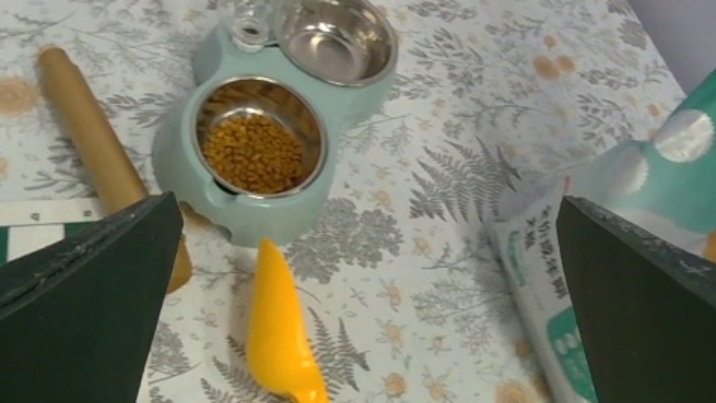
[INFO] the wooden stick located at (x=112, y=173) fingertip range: 16.0 in.
